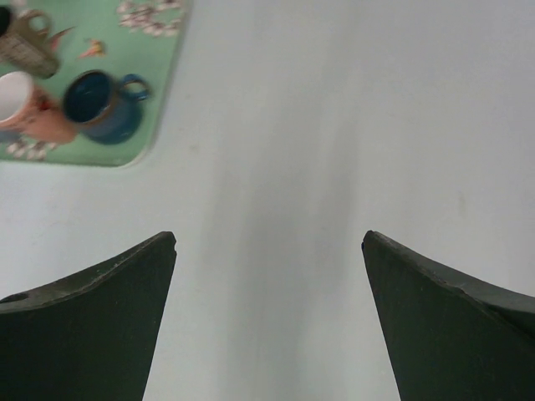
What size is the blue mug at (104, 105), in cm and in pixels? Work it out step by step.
True size ~ 8.5 cm
Edge pixels: (101, 143), (108, 74)
Apparent size = sqrt((108 - 101)**2 + (143 - 74)**2) = 69 px
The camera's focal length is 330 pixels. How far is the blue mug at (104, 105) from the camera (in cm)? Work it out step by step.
Depth = focal length * true size / apparent size = 330 * 8.5 / 69 = 40.7 cm
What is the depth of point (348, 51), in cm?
40.4
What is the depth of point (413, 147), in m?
0.352
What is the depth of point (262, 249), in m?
0.357
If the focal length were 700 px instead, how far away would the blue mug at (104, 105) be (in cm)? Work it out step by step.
Depth = focal length * true size / apparent size = 700 * 8.5 / 69 = 86.2 cm
